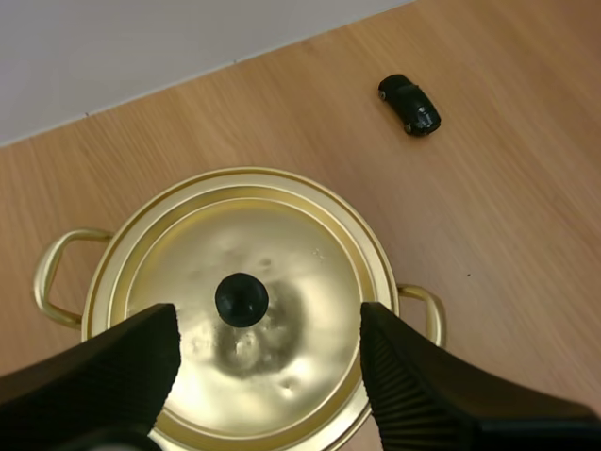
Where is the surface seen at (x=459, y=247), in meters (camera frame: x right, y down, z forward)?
(0.130, 0.018, 0.297)

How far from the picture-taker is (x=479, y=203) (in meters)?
0.31

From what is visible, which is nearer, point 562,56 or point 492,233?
point 492,233

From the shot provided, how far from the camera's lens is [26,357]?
25.7cm

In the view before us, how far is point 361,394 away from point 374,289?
5.7 cm

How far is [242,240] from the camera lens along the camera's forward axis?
217 mm

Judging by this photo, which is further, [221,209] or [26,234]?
[26,234]

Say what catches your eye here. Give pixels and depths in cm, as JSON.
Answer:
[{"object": "black knob", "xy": [242, 299], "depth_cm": 17.7}]

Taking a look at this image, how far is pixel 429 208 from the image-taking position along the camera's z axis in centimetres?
30.7

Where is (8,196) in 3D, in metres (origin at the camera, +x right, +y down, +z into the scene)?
(-0.232, -0.023, 0.294)

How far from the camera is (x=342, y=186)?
0.31 m

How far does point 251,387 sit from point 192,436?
1.45 inches

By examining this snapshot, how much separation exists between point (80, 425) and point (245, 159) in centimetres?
25.8

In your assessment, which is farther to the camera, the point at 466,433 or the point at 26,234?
the point at 26,234

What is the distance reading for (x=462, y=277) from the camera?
28.9 cm

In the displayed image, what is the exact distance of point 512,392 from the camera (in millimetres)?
63

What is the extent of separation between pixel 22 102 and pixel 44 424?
29.9 centimetres

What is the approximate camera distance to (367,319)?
0.12m
